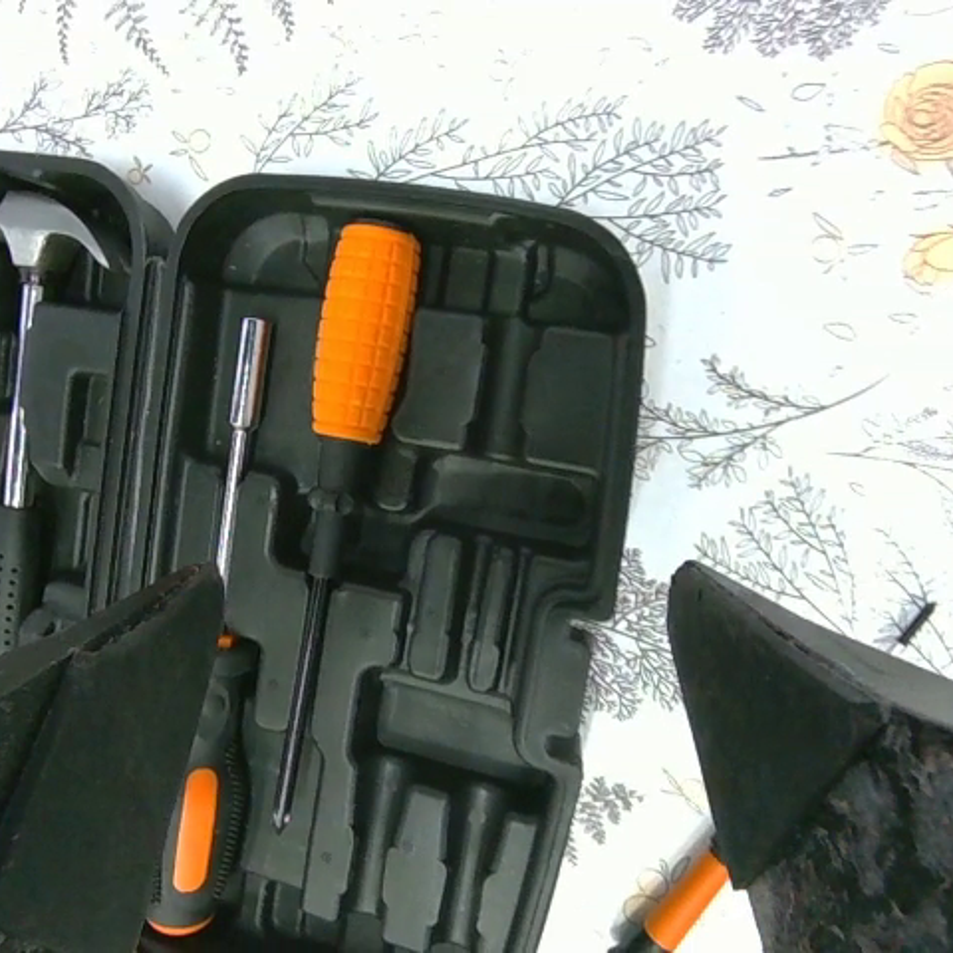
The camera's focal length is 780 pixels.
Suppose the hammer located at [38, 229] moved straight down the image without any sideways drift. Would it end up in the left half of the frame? yes
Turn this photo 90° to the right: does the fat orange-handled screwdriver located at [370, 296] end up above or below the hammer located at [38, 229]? below
